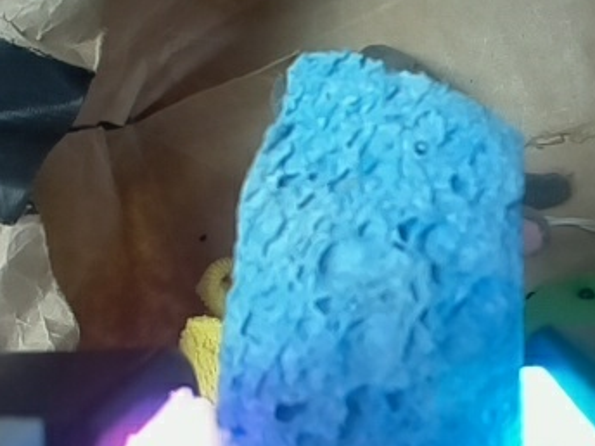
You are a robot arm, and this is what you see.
From the look of it, the point at (6, 267) is 12.6 centimetres from the camera.
Looking at the point at (270, 38) and the point at (132, 222), the camera sits closer to the point at (270, 38).
For the point at (127, 87) versus the point at (578, 71), closer to the camera is the point at (578, 71).
From the lens, the point at (327, 18) is about 19.2 centimetres away.
The estimated distance from the point at (127, 87) to the point at (327, 18) is 7.5 centimetres.
Measured point to point, the point at (270, 38) and the point at (260, 11) are 1.0 centimetres apart.
From the point at (6, 267) to the point at (578, 71) it is 16.3 centimetres.
